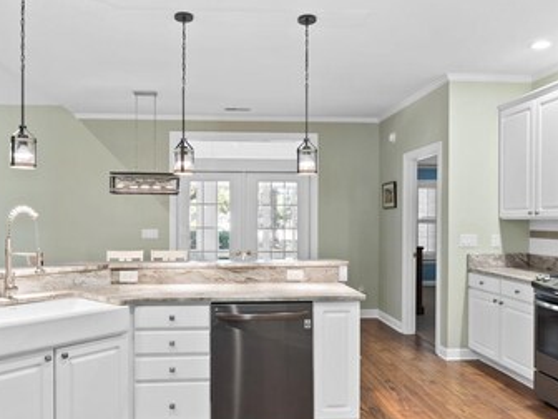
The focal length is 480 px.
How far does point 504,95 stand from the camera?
477 centimetres

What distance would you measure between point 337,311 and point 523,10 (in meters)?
2.31

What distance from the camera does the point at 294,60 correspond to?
425 cm

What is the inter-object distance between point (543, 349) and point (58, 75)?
4.74 meters

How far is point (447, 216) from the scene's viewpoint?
4642mm

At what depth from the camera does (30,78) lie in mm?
4744

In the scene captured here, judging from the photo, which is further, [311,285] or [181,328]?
[311,285]

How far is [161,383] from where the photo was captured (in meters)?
2.78

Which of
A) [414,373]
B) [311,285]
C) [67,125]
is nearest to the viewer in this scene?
[311,285]

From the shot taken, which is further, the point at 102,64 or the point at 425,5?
the point at 102,64

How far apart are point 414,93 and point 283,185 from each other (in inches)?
80.3

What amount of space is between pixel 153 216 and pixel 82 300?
3.52 meters

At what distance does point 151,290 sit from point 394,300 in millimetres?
3713

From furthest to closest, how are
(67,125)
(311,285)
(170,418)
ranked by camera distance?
1. (67,125)
2. (311,285)
3. (170,418)

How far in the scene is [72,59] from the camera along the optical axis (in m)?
4.13

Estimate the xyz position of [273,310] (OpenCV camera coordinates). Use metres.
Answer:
(-0.04, 0.60, 2.86)

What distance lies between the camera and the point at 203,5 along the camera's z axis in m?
3.13

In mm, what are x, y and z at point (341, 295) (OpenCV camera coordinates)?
(370, 526, 2967)

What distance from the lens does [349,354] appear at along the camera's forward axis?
2.98 m

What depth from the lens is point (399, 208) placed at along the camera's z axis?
581 centimetres

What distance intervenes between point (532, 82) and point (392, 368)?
298 cm

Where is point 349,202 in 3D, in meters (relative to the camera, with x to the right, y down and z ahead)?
(0.92, -0.09, 6.59)

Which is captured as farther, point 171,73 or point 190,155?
point 171,73
